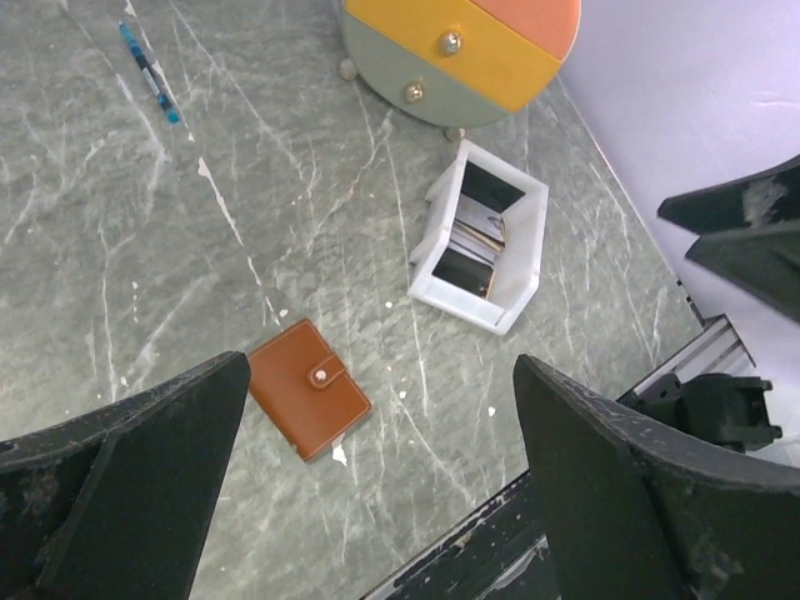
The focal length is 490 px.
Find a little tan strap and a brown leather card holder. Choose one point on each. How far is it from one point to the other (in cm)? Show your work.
Little tan strap: pixel (331, 368), depth ≈ 44.5 cm
Brown leather card holder: pixel (304, 388), depth ≈ 43.1 cm
Gap across the image ≈ 2.7 cm
Depth gap = 44.5 - 43.1 = 1.4 cm
Distance = √(gap across the image² + depth gap²) = √(2.7² + 1.4²) = 3.0 cm
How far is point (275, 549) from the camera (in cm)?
39.7
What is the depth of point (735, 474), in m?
0.069
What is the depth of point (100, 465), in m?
0.081
